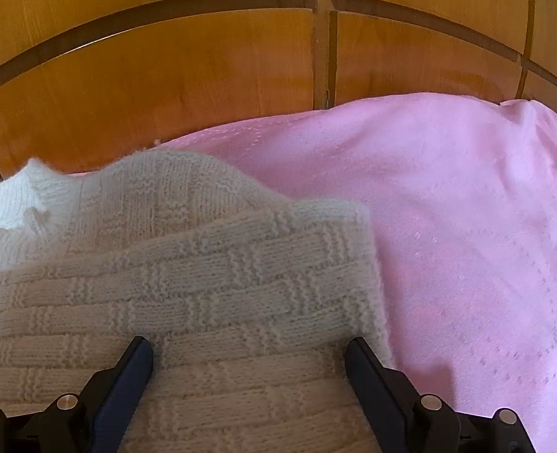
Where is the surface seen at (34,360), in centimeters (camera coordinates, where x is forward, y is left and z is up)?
(9.0, 10.9, -5.6)

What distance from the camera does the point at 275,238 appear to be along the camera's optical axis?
0.129 metres

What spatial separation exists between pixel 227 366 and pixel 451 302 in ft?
0.395

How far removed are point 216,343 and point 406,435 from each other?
0.259ft

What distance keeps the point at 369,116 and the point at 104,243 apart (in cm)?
23.1

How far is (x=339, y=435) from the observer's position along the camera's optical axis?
87mm

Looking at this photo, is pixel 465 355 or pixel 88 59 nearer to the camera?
pixel 465 355

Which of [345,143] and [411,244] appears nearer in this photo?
[411,244]

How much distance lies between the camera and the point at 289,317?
11.6 centimetres

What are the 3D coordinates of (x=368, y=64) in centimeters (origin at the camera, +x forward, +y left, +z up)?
(28.3, -10.1, 18.1)

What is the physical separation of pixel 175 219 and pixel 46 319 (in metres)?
0.084

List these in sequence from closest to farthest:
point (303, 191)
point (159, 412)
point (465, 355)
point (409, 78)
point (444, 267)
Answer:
point (159, 412) → point (465, 355) → point (444, 267) → point (303, 191) → point (409, 78)

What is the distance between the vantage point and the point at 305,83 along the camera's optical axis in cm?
28.4

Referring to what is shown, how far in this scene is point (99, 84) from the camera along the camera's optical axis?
0.220 metres

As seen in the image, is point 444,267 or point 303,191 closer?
point 444,267

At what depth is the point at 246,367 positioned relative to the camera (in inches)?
4.09

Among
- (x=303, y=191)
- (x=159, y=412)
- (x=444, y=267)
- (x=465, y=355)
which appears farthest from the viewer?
(x=303, y=191)

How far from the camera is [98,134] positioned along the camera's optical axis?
25.1 cm

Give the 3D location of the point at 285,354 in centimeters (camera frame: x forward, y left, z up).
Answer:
(10.9, -0.3, -5.0)

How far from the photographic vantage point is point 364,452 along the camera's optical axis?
0.081 m

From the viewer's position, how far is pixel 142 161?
16.4 centimetres

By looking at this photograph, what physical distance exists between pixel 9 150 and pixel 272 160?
0.931 ft

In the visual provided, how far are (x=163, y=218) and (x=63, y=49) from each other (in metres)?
0.214
